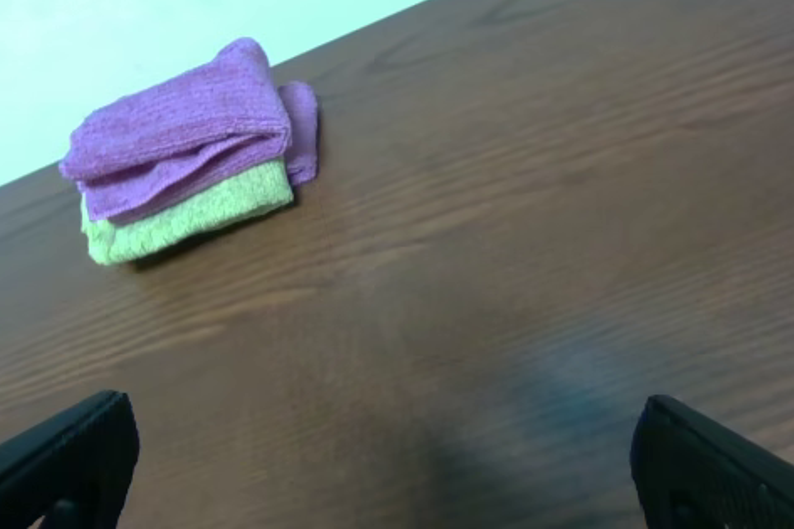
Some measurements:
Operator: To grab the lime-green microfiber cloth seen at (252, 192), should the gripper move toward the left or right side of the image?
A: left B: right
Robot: A: left
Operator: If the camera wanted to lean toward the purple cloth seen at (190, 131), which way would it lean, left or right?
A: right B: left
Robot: B: left
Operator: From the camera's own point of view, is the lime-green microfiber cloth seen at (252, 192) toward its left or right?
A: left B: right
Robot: A: left
